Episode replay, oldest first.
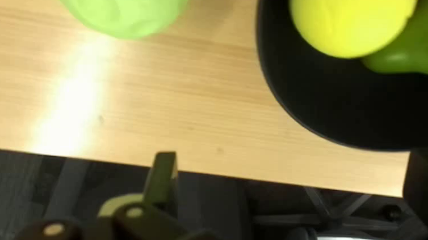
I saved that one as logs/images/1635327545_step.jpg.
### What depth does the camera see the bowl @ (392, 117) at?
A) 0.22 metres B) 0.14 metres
A

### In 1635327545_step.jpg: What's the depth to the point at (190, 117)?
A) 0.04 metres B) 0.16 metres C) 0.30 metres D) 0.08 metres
C

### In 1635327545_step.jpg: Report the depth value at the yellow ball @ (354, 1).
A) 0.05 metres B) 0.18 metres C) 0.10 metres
B

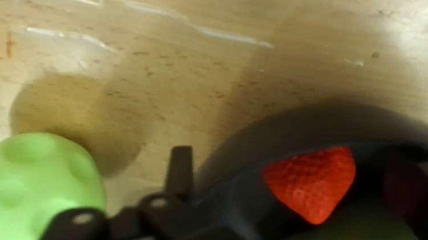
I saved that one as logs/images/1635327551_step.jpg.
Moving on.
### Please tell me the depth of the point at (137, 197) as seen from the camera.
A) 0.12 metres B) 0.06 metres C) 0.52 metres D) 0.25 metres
D

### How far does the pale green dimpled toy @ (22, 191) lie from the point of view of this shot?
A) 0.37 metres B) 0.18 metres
B

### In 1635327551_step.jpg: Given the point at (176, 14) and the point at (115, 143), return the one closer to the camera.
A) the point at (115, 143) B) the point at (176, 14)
B

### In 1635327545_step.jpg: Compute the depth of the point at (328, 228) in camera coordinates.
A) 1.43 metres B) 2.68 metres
A

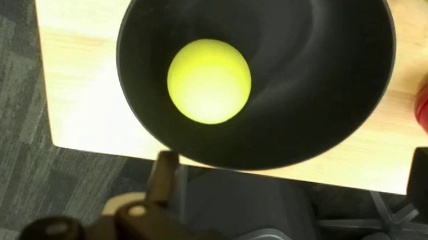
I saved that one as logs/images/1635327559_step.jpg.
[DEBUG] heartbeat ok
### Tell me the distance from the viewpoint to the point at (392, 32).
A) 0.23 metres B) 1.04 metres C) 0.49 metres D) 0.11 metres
A

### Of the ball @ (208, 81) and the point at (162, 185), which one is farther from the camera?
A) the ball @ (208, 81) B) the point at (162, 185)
A

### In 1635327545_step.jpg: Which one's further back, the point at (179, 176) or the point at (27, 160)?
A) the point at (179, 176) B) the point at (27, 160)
B

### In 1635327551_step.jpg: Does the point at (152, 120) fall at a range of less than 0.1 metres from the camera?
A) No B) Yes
A

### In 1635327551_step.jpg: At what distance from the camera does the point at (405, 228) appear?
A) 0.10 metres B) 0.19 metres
B

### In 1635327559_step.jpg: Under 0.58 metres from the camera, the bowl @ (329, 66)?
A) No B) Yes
B

